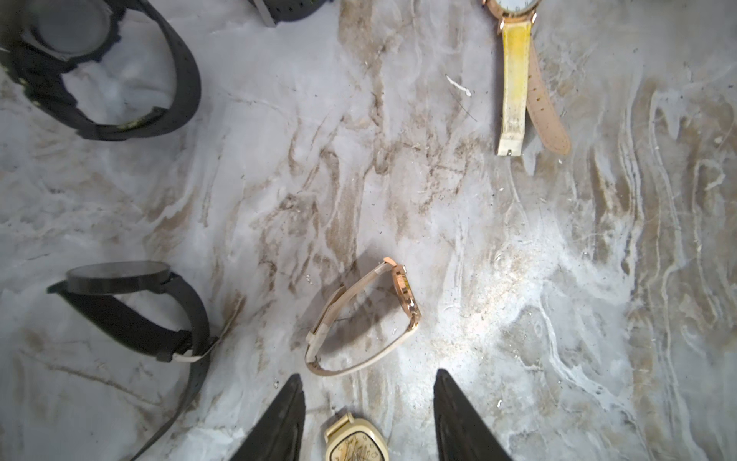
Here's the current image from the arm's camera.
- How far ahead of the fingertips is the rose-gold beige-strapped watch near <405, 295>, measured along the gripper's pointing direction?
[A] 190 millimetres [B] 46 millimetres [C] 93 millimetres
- B
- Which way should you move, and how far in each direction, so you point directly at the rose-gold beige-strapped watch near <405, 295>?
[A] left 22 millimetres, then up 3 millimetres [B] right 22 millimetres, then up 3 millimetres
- B
